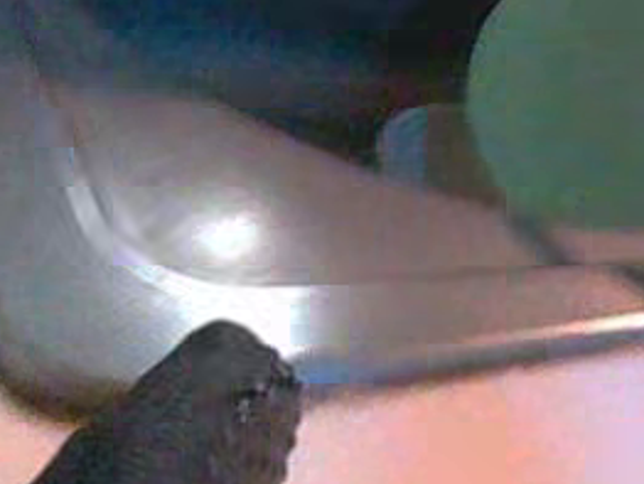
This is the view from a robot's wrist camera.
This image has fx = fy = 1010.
Depth reading at the spot at pixel (6, 74)? Answer in m. Answer in JSON.
Answer:
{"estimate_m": 0.206}
Looking at this photo, is the spot at pixel (382, 475) farther from the camera than the spot at pixel (40, 187)? Answer in JSON.
Answer:
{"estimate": false}
Judging from the image, how far is the spot at pixel (6, 74) from the spot at pixel (382, 475)? Answer in m. Answer in JSON.
Answer:
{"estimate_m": 0.109}
From this vantage point, how far off is the spot at pixel (65, 413)? Answer in m. Answer in JSON.
Answer:
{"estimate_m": 0.144}
Is the spot at pixel (342, 266) more than 0.1 meters from where the picture was taken? Answer in JSON.
Answer:
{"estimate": true}
Between the spot at pixel (65, 413) and the spot at pixel (40, 187), what's the distance? Answer in m. Answer in JSON.
Answer:
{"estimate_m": 0.050}
Between the spot at pixel (446, 364) and the spot at pixel (342, 266), how far is it? Answer in m. Answer in JSON.
Answer:
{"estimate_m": 0.028}
